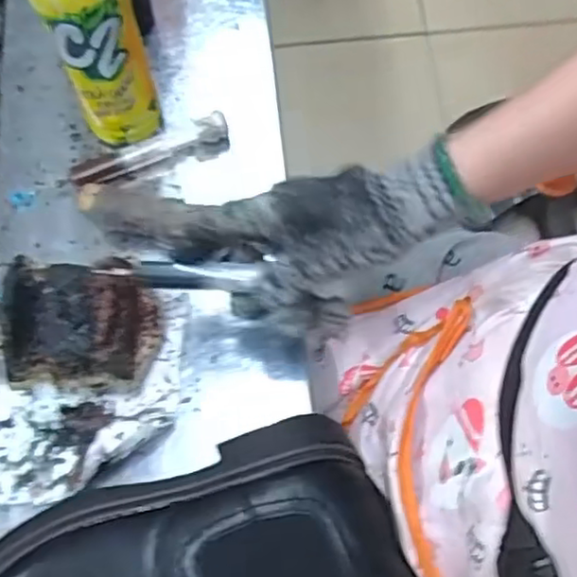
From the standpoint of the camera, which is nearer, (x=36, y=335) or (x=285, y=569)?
(x=285, y=569)

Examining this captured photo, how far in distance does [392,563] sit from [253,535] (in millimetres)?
74

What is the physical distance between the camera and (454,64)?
1.50 m

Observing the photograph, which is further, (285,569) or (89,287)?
(89,287)

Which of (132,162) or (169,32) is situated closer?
(132,162)

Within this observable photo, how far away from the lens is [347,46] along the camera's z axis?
1513 millimetres

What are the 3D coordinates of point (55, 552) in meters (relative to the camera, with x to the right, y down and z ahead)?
(-0.125, 0.144, 0.351)

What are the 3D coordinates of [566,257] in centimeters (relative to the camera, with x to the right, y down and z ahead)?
(16.7, -1.7, 39.3)

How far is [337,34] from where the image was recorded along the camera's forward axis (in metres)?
1.53

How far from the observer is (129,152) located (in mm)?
532

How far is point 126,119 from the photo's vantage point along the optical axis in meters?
0.52

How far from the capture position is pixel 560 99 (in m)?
0.37

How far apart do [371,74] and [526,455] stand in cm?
130.0

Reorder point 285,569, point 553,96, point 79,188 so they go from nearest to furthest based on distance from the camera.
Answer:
1. point 285,569
2. point 553,96
3. point 79,188

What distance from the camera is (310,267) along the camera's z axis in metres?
0.39

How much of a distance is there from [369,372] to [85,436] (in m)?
0.21

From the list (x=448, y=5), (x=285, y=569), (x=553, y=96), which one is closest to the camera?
(x=285, y=569)

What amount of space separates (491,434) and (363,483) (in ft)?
0.28

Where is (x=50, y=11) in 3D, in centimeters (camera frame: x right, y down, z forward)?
(-14.6, -16.9, 43.0)

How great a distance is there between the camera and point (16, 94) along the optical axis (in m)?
0.58

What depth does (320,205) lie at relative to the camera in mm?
399

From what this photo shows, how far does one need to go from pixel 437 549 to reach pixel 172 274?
228 millimetres

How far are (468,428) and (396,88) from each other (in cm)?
124.9
